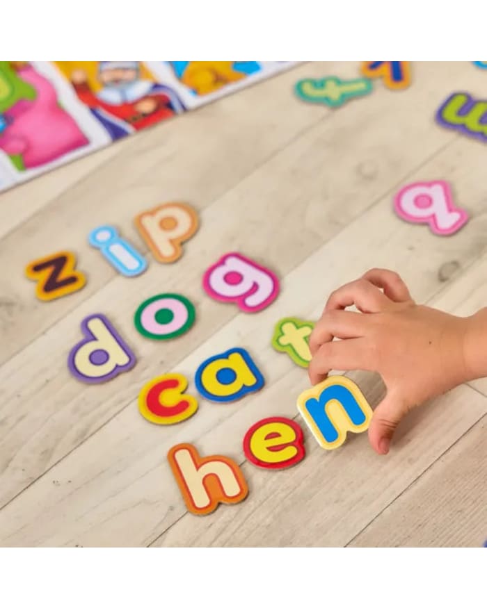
[request] How much distance lies between the letter d located at [99, 352] and the colorful foam letter located at [206, 479], point to point? Measure in cm. Round it.
[reply] 11 centimetres.
[request] Depth of the letter d located at [99, 352] from the viewer? Measure in cm. Round it.
[reply] 78 centimetres.
[request] The letter d located at [99, 352] width? Measure in cm. Round it.
[reply] 4 centimetres.
[request] How far should the jaws open to grab the colorful foam letter located at [206, 479]? Measure in cm. Round it.
[reply] 3 centimetres.
[request] What's the depth of the colorful foam letter located at [206, 479] in this frame? Measure in cm. Round it.
[reply] 72 centimetres.
